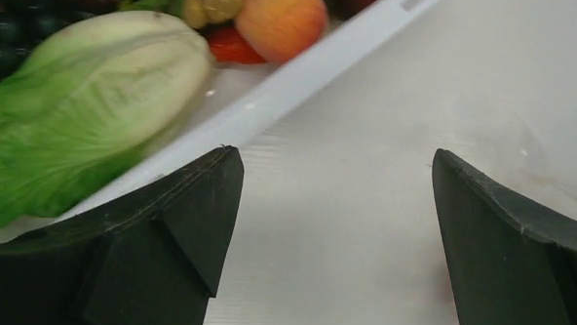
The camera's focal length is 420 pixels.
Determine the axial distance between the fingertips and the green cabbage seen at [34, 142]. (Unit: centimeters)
Around 5.1cm to go.
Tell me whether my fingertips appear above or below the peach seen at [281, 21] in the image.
In the image, the fingertips are below the peach seen at [281, 21].
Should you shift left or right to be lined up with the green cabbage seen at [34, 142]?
Left, as far as I can tell.
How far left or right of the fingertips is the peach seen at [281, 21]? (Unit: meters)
Maybe 0.043m to the left.
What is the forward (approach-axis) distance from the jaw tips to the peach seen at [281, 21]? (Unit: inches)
Estimated 5.8in.
